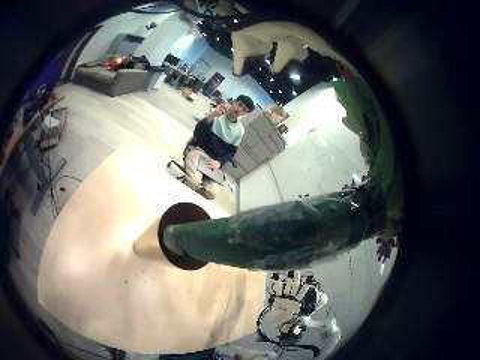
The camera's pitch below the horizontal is 21°.
